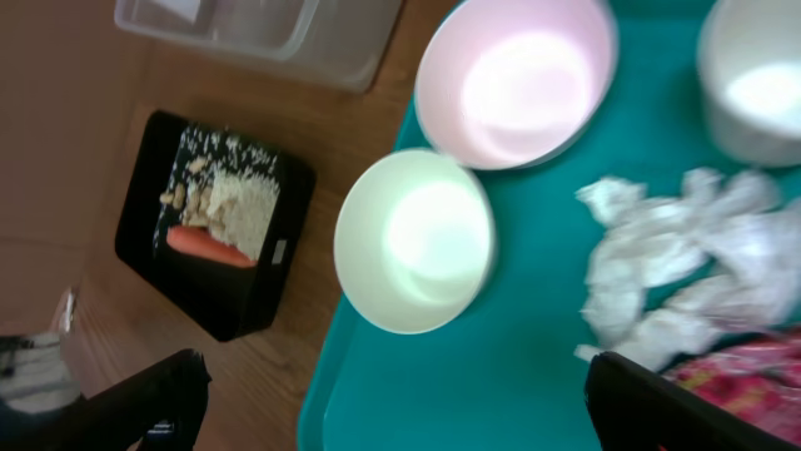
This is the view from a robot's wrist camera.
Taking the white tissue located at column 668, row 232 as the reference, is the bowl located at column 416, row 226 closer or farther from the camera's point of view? Farther
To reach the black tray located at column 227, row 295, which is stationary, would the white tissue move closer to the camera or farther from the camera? Farther
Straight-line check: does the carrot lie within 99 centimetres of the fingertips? Yes
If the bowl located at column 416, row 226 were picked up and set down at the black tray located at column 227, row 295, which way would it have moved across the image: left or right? Left
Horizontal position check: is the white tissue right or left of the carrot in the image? Right
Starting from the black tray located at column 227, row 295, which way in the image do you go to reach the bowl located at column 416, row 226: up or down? Up
